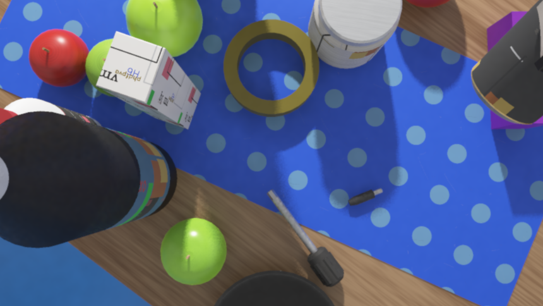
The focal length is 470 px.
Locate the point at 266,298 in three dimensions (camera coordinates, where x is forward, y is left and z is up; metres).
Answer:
(0.523, 0.005, -0.162)

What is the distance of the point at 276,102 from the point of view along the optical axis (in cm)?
51.4

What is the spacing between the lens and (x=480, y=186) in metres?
0.536

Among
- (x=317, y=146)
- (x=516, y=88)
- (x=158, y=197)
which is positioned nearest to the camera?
(x=516, y=88)

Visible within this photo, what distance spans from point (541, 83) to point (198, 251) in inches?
13.08

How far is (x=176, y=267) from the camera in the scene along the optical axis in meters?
0.469

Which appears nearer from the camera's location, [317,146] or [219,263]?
[219,263]

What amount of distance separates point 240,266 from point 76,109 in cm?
25.9

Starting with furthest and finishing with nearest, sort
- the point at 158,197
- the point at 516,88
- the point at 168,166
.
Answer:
the point at 168,166 → the point at 158,197 → the point at 516,88

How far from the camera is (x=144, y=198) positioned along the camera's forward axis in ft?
1.327

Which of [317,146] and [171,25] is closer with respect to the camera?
[171,25]

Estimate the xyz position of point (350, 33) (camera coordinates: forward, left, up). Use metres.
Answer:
(0.446, -0.076, 0.114)

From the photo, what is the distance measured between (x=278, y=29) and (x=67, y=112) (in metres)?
0.237

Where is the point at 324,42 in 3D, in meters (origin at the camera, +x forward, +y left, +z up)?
(0.479, -0.055, 0.113)

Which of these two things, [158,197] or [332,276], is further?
[332,276]

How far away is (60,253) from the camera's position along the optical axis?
3.837 feet

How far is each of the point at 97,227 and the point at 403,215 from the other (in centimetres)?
34.2

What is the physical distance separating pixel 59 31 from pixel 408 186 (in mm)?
418

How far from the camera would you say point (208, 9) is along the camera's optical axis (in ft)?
1.785

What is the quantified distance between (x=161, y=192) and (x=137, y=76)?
15.1 cm

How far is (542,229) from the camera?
1.754 ft

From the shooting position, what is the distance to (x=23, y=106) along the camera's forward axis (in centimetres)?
40.3

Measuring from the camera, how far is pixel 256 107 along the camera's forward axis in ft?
1.686
